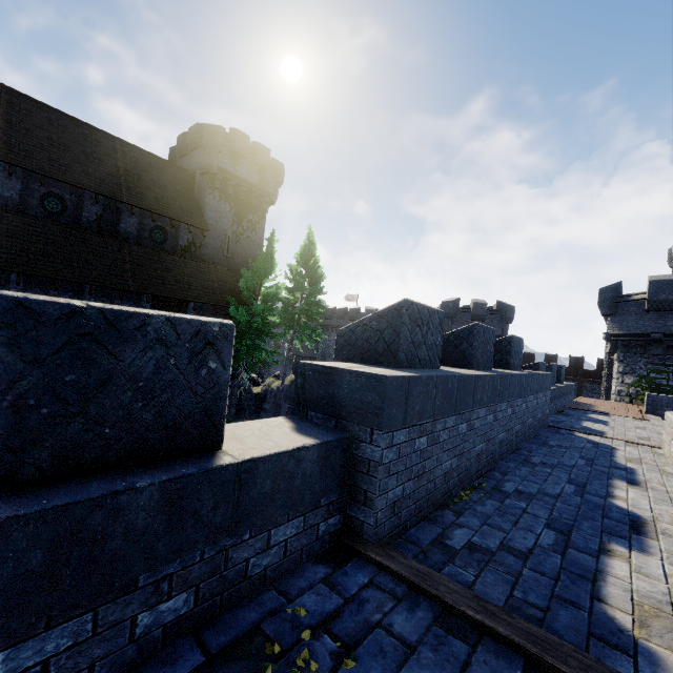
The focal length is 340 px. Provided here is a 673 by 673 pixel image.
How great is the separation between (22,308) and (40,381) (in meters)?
0.38

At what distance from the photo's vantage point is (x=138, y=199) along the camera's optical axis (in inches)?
920

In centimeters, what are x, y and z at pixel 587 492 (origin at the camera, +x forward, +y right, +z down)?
(534, 398, 248)

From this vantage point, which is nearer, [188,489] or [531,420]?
[188,489]

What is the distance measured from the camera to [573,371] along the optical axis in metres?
31.7

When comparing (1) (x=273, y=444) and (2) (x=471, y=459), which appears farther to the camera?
(2) (x=471, y=459)

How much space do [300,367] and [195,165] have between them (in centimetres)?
3043

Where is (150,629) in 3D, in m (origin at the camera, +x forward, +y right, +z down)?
(1.99, -1.10, 1.73)

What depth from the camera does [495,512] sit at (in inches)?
169

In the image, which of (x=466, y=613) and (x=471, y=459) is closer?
(x=466, y=613)

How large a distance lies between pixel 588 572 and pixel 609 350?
2556 cm

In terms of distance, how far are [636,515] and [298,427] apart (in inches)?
194

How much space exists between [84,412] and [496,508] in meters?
4.75

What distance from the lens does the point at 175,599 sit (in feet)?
6.85

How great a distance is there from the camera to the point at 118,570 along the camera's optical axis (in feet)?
5.99

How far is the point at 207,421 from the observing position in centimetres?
247

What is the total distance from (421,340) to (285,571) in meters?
3.40

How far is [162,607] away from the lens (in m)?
2.03

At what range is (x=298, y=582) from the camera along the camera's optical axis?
2.72 m

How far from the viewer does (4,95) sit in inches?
788

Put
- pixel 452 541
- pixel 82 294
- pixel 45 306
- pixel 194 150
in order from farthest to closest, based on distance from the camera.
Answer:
1. pixel 194 150
2. pixel 82 294
3. pixel 452 541
4. pixel 45 306

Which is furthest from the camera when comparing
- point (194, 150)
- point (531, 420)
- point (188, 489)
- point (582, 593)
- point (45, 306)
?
point (194, 150)

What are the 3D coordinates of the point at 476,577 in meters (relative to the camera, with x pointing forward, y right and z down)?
(3.03, 1.27, 2.18)
